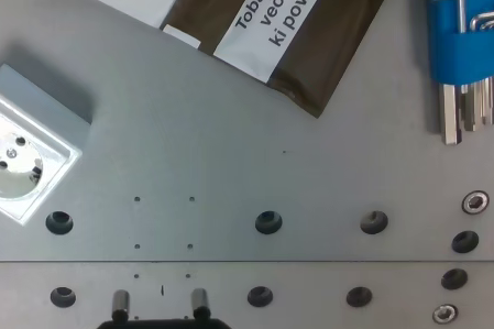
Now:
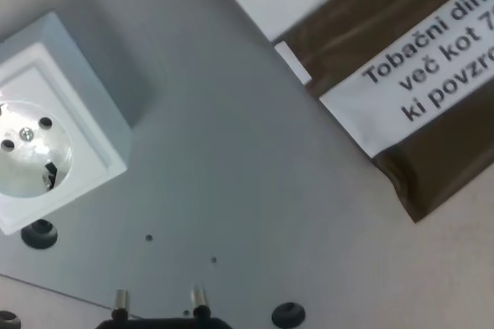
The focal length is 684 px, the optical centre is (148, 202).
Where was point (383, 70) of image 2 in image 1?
[247, 17]
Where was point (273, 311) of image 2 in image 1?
[255, 222]
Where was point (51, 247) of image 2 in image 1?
[71, 229]
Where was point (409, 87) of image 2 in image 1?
[269, 22]
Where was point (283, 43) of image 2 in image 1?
[168, 26]
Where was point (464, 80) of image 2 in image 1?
[304, 2]
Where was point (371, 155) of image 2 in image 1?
[265, 81]
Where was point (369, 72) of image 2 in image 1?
[239, 22]
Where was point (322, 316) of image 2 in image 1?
[295, 214]
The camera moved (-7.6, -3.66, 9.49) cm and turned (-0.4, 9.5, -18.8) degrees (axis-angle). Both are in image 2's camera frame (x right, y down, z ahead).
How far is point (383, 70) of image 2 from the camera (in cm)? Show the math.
Same point in image 1: (247, 17)
Lens distortion: small
Corrected for the turn = (247, 17) rotated by (0.4, -9.5, 18.8) degrees = (189, 38)
Shift in x = 189 − 383 = -194 px
Pixels from centre = 189 − 148 = 41 px
Depth = (focal length × move right − pixels from centre × move ahead) / shift = (684 × (-7.6) − 41 × 9.49) / (-194) = (-5198.4 − 389.09) / (-194) = -5587.49 / (-194) = 28.8 cm
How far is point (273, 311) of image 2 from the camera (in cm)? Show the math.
Same point in image 1: (255, 222)
Lens distortion: small
Corrected for the turn = (255, 222) rotated by (0.4, -9.5, 18.8) degrees = (132, 232)
Shift in x = 132 − 273 = -141 px
Pixels from centre = 132 − 148 = -16 px
Depth = (focal length × move right − pixels from centre × move ahead) / shift = (684 × (-7.6) − (-16) × 9.49) / (-141) = (-5198.4 − (-151.84)) / (-141) = -5046.56 / (-141) = 35.8 cm
